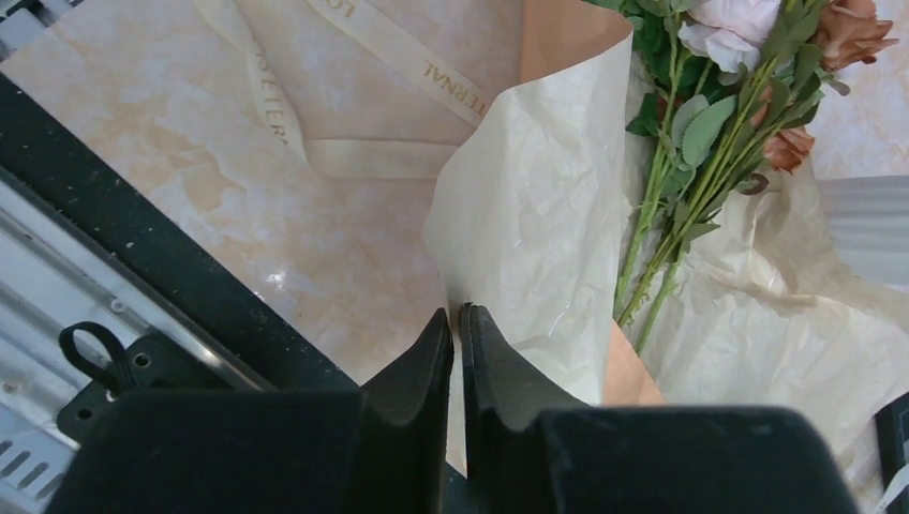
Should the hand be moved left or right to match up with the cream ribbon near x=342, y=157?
left
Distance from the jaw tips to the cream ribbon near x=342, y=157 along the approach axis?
15.8 centimetres
